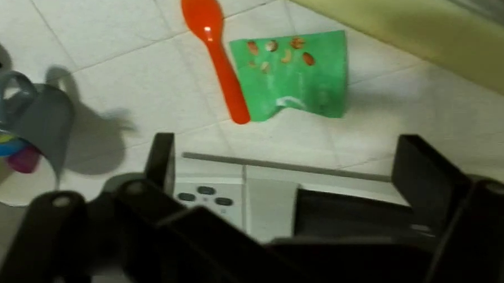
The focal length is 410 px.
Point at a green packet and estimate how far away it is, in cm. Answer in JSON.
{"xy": [291, 67], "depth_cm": 37.2}
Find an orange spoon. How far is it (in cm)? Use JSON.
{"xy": [199, 4], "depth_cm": 36.1}
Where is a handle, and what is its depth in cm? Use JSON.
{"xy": [229, 82], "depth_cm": 40.3}
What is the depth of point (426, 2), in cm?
33.8
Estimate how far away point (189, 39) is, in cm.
39.0
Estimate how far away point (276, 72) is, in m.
0.375
